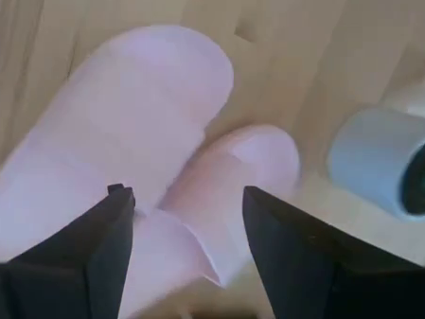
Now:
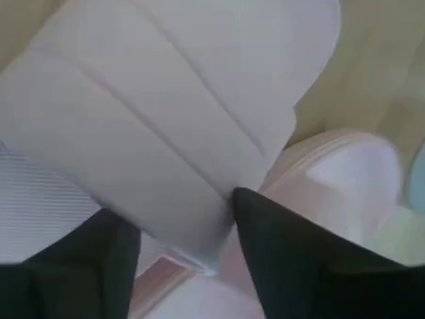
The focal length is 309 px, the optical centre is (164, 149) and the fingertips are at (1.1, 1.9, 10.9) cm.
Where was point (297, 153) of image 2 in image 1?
[225, 137]
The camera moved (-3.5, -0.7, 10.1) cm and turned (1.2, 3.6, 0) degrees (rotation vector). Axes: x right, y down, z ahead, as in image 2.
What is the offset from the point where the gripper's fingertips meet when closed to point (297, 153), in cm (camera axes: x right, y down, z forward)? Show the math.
Same point in image 1: (225, 137)
Lens distortion: small
Corrected for the turn = (225, 137) rotated by (-1.2, -3.6, 0) degrees = (205, 144)
Disparity in x = 205 − 297 = -92 px
Pixels from centre = 205 − 164 = 41 px
Depth = (focal length × move right − pixels from centre × move ahead) / disparity = (309 × (-3.5) − 41 × 10.1) / (-92) = (-1081.5 − 414.1) / (-92) = -1495.6 / (-92) = 16.3 cm
Right of the camera = (x − centre x) × depth / focal length = (297 − 164) × 16.3 / 309 = 7.0 cm
Down from the camera = (y − centre y) × depth / focal length = (153 − 149) × 16.3 / 309 = 0.2 cm
Offset = (right, down, depth) − fingertips = (7.0, 0.2, 16.3) − (1.1, 1.9, 10.9) = (5.9, -1.7, 5.4) cm
Between the fingers? no
